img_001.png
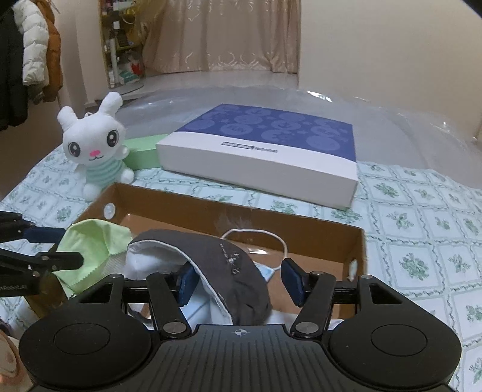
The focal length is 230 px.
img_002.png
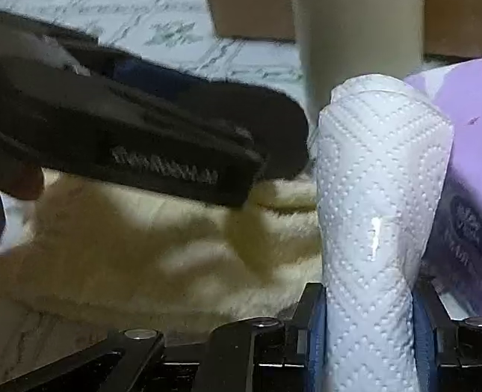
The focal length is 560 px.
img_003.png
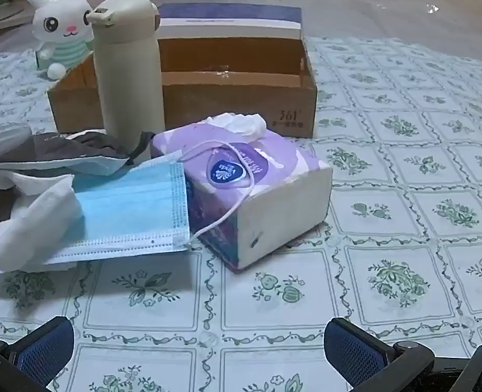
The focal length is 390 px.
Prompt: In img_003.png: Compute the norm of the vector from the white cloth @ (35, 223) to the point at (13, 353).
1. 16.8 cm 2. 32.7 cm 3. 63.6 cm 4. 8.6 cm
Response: 1

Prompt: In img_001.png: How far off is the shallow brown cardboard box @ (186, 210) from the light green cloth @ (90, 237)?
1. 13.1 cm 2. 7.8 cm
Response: 1

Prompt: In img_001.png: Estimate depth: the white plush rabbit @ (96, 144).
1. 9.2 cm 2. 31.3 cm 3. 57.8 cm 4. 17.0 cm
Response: 2

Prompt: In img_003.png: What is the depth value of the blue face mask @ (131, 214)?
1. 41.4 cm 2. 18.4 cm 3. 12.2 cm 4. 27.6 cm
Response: 4

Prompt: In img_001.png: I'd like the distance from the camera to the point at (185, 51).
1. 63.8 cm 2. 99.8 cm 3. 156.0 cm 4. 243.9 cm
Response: 3

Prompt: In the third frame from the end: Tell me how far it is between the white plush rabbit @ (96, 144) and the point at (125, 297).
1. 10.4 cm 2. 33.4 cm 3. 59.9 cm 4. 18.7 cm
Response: 2

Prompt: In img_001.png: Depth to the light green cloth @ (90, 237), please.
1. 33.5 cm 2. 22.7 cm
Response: 2

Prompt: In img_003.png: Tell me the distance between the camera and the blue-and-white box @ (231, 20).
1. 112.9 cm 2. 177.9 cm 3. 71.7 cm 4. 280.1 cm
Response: 3

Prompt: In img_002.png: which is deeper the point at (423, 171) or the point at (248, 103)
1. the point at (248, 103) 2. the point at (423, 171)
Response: 1

